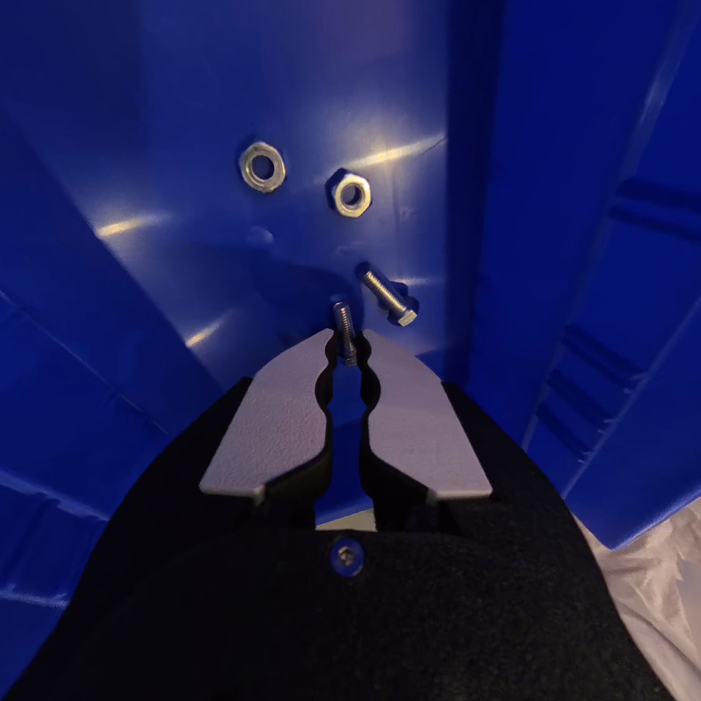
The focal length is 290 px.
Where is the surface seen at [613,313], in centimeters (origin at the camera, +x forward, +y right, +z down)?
(8.8, 7.9, -1.1)

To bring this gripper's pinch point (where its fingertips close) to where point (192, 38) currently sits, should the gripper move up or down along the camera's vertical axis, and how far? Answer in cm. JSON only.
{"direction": "up", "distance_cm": 7.3}

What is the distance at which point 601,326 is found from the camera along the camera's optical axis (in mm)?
93

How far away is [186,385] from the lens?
0.483 feet

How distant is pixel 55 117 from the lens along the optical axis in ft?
0.26

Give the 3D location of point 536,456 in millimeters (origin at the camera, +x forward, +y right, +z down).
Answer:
(153, 97, 55)

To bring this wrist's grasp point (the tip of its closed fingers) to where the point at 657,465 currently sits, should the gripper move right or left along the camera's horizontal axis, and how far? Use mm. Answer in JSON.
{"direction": "right", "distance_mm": 99}

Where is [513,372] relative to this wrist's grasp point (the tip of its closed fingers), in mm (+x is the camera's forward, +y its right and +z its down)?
(2, 82, 19)

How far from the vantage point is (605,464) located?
4.44 inches

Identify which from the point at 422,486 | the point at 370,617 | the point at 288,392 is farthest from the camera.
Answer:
the point at 288,392

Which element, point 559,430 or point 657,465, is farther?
point 559,430

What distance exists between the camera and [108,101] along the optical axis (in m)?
0.08

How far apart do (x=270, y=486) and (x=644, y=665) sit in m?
0.07

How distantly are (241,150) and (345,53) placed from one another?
4.1 centimetres

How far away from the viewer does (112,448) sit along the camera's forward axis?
0.13 metres

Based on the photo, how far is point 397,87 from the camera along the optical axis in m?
0.09

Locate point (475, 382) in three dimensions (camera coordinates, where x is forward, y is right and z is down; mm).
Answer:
(187, 80, 21)

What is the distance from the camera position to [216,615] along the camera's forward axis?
43 millimetres

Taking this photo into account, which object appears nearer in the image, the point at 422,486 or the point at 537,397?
the point at 422,486

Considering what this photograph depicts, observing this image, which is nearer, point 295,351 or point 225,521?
point 225,521

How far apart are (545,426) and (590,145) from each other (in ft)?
0.37

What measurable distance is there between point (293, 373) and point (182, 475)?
1.67 inches

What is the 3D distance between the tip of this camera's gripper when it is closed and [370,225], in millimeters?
51

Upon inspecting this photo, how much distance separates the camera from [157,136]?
87 mm

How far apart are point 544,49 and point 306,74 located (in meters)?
0.07

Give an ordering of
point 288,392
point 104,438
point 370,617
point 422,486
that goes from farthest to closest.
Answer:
1. point 104,438
2. point 288,392
3. point 422,486
4. point 370,617
